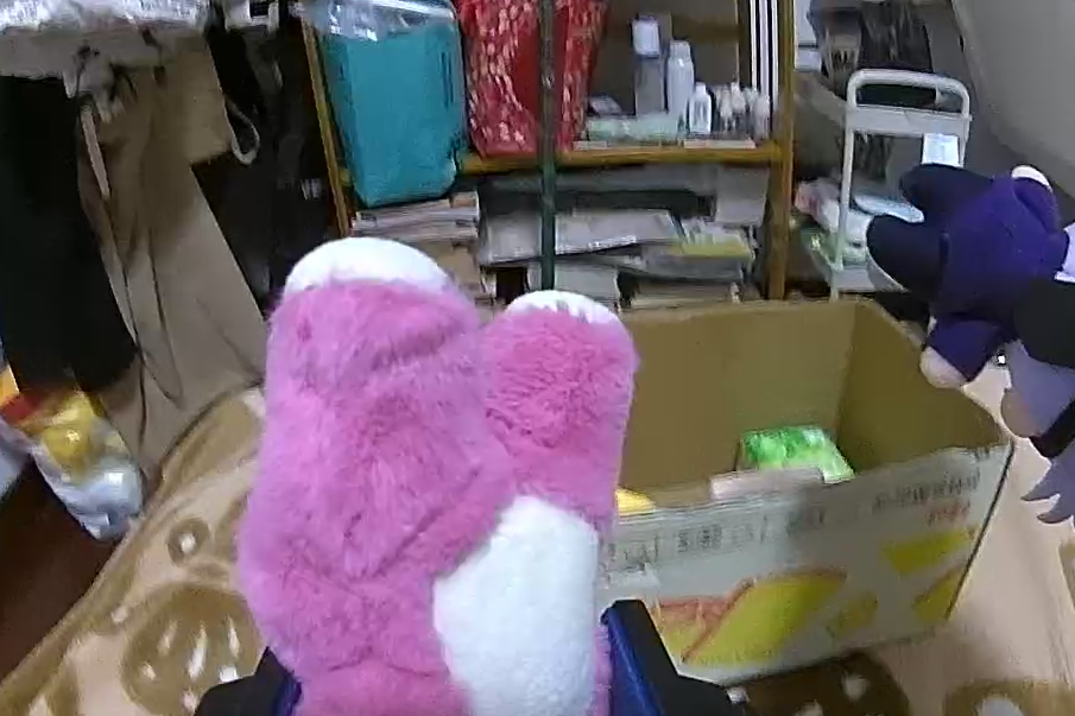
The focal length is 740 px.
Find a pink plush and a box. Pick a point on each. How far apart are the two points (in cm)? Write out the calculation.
Pink plush: at (431, 501), depth ≈ 9.2 cm
Box: at (769, 582), depth ≈ 25.8 cm
Gap across the image ≈ 12.9 cm
Depth gap = 25.8 - 9.2 = 16.6 cm
Total distance = √(gap across the image² + depth gap²) = √(12.9² + 16.6²) = 21.0 cm
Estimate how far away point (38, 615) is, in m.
1.009
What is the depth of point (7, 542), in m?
1.066
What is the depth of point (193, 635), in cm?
37.5
